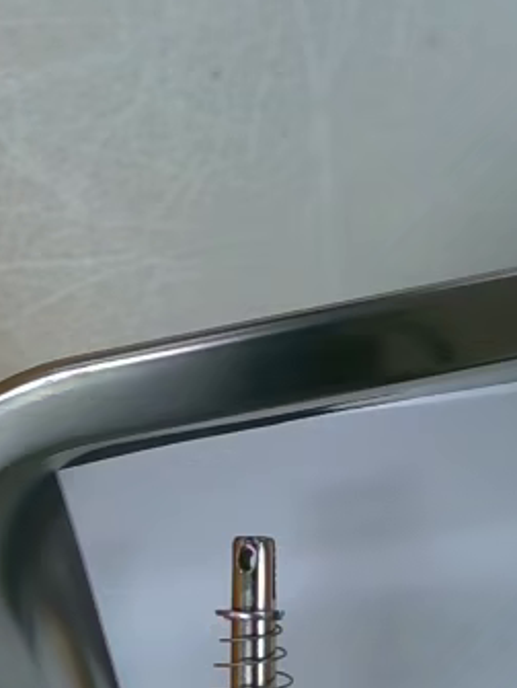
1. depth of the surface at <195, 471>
14.1 cm.
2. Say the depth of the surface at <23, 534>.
12.9 cm.
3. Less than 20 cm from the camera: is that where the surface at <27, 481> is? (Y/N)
Y.
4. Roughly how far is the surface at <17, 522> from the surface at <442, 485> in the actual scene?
7.4 cm.
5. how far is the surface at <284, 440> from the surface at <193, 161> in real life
4.9 cm.
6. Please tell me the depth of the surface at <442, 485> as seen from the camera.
14.3 cm.
